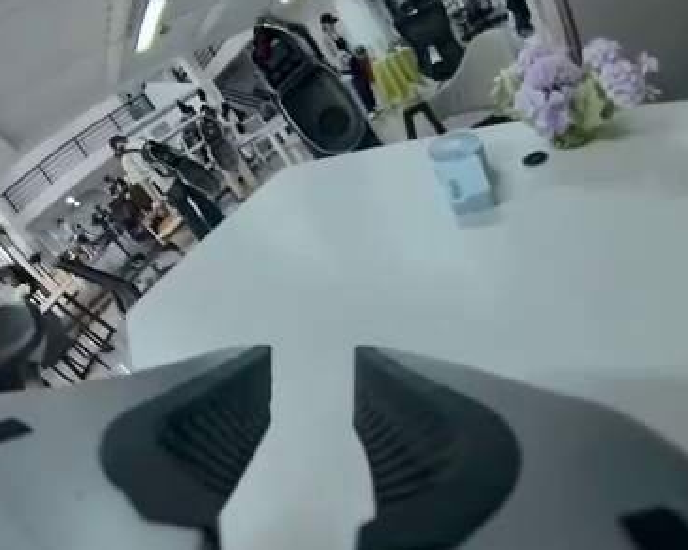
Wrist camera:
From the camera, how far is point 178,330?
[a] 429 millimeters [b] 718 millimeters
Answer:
a
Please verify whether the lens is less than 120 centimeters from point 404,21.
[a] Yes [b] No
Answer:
b
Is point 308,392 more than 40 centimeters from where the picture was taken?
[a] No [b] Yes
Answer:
a
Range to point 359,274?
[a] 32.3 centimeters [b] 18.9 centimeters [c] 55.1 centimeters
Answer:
a
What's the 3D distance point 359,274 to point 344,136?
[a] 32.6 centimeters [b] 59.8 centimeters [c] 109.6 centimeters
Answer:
c
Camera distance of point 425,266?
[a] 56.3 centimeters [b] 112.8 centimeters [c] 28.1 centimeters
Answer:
c
